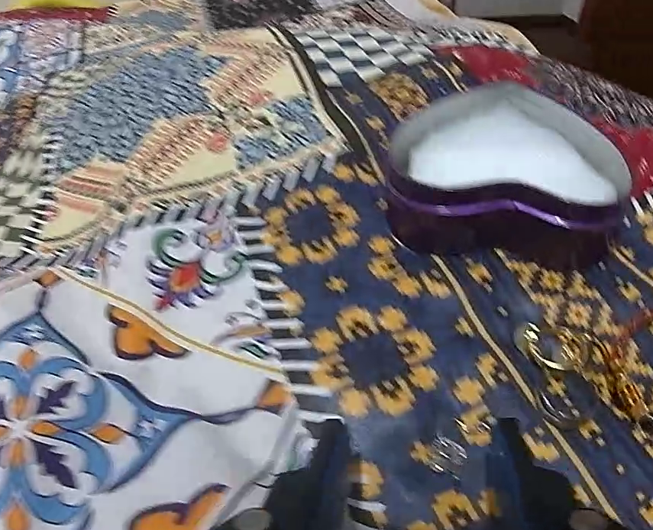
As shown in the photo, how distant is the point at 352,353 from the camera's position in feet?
0.514

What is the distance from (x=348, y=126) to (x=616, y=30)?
6.594 ft

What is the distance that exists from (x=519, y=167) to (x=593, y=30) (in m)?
2.105

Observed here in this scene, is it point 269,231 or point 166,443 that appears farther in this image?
point 269,231

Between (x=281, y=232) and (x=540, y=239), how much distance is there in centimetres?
10.5

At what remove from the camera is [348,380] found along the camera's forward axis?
0.491 feet

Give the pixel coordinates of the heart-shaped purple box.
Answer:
[509,197]

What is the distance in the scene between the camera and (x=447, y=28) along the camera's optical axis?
456 millimetres

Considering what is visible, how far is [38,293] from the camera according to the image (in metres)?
0.178

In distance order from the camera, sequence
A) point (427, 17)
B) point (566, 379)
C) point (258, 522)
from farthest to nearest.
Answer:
point (427, 17)
point (566, 379)
point (258, 522)

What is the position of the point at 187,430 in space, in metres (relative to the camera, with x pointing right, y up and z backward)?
(-0.045, -0.050, -0.137)

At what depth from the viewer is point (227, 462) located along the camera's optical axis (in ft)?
0.416

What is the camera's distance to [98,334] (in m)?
0.167

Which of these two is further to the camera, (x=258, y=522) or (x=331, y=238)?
(x=331, y=238)

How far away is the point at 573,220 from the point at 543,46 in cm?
195.0

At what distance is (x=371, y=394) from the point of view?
0.479 ft

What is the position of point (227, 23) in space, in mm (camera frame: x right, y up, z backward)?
(-149, 331, -577)

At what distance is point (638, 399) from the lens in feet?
0.423
